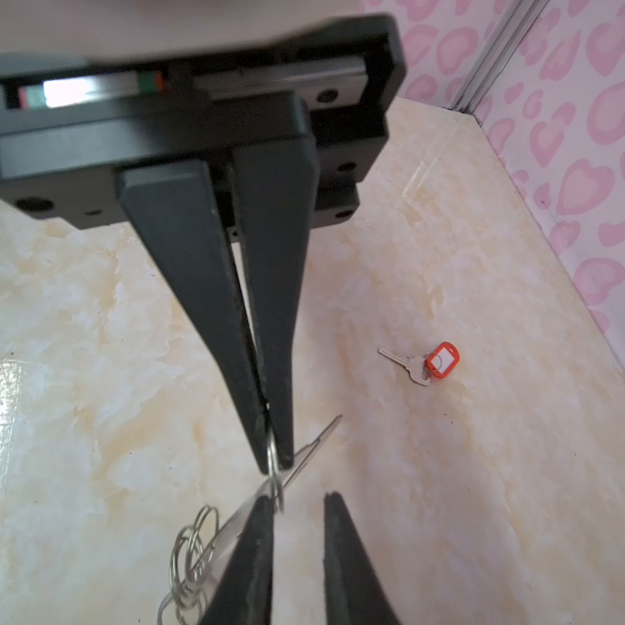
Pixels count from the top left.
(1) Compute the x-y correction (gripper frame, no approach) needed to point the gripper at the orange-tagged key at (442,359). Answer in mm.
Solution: right 139 millimeters, down 97 millimeters
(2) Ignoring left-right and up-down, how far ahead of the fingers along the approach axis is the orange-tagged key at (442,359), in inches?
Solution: roughly 8.4 inches
